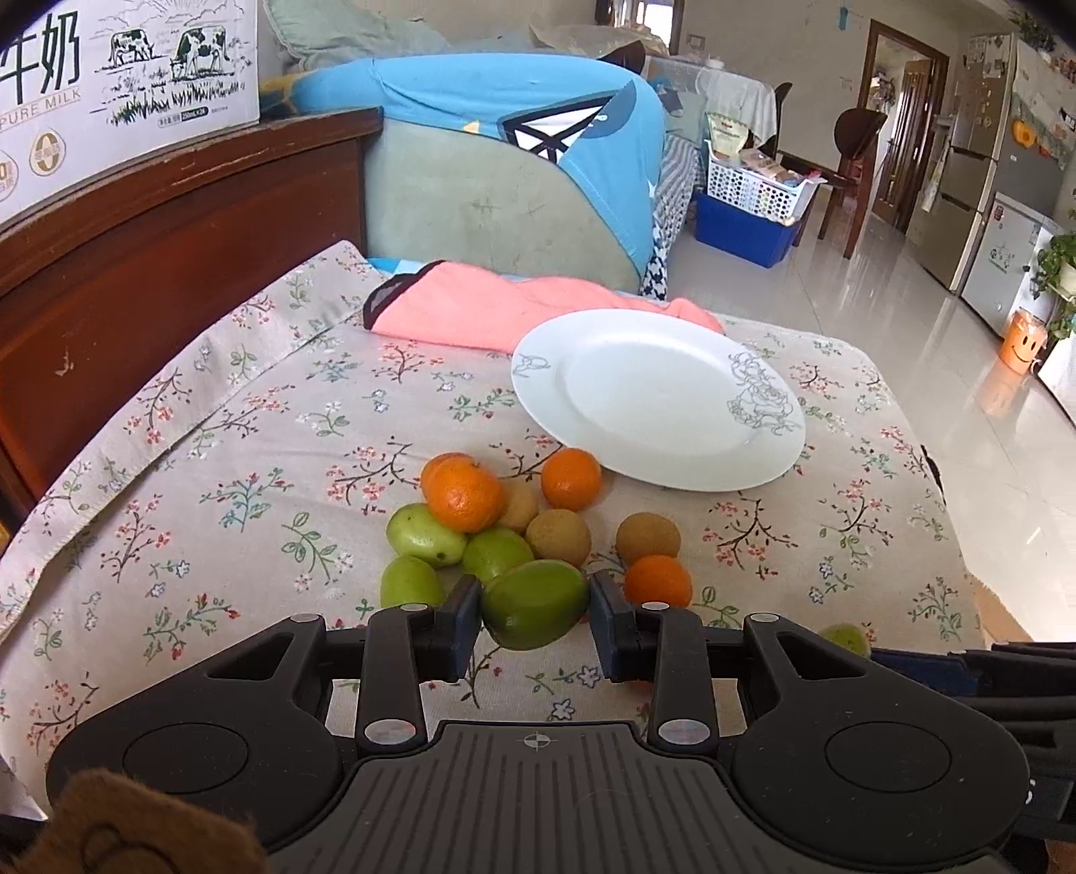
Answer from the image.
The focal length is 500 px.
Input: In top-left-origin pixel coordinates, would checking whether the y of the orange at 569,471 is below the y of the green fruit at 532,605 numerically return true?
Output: yes
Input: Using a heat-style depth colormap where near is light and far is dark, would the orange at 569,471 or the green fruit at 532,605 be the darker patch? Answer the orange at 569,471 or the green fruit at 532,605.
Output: the orange
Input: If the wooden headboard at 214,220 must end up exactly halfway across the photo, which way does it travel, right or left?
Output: right
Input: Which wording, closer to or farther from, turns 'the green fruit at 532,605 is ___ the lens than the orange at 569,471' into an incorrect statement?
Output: farther from
